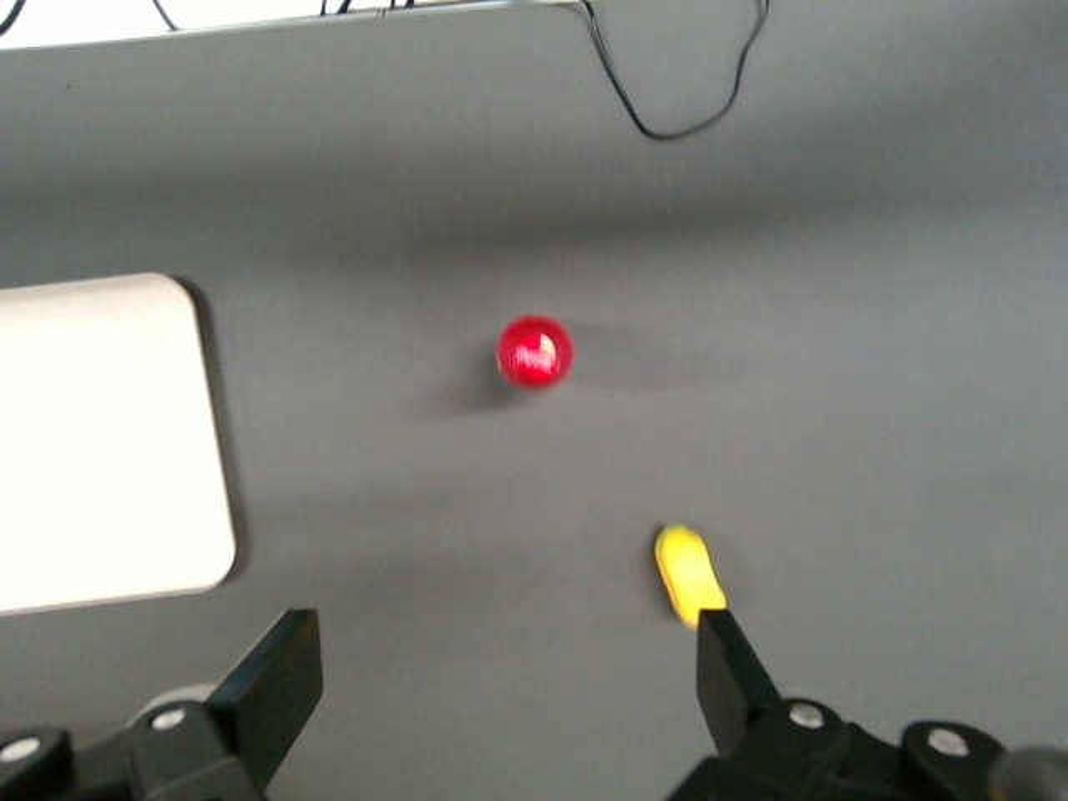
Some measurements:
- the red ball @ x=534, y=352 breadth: 2.0 inches
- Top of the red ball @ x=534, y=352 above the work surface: 4.8 inches
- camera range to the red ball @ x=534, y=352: 16.6 inches
